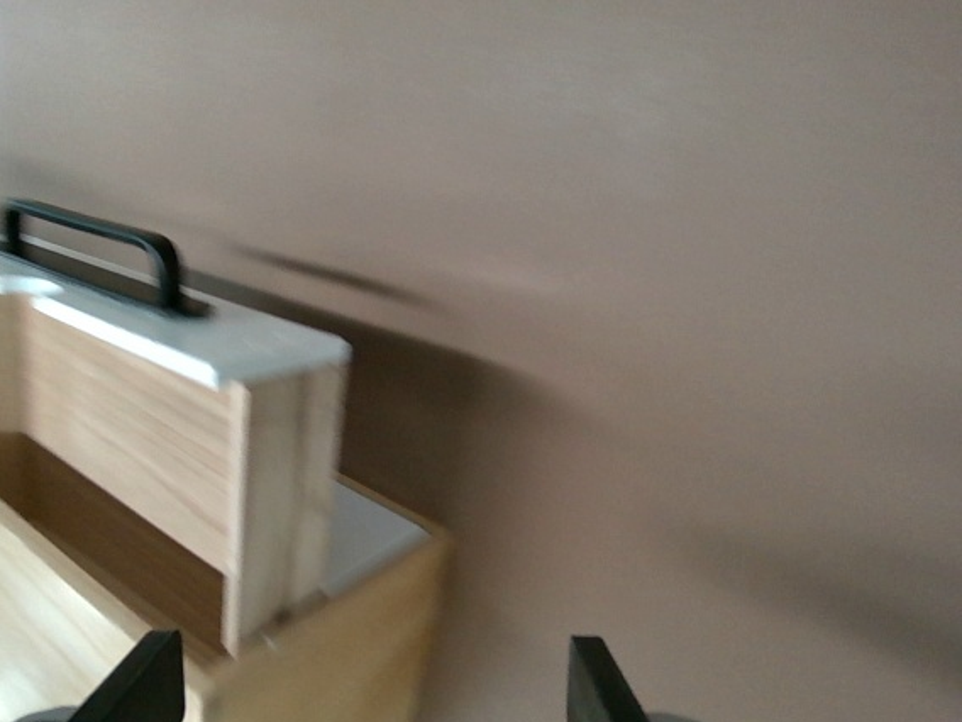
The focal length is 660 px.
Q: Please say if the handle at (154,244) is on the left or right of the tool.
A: Left
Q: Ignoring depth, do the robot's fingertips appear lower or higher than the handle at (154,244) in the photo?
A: Lower
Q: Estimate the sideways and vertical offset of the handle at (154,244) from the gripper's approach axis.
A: Left by 0.132 metres, up by 0.126 metres
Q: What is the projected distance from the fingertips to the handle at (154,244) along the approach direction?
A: 0.203 metres
